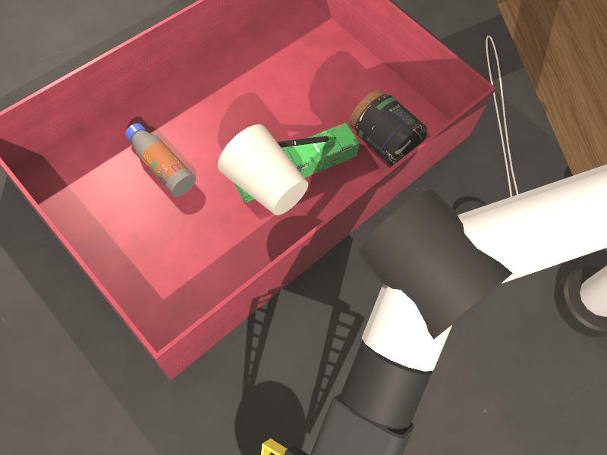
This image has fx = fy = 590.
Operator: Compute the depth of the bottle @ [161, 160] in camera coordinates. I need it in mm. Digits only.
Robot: 848
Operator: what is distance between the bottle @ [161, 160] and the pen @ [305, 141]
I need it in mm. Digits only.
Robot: 210
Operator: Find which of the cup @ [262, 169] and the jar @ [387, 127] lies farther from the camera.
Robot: jar
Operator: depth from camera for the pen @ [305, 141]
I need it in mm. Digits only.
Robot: 853
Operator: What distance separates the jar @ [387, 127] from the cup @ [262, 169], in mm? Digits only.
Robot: 230
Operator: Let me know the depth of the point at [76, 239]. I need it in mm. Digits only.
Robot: 831
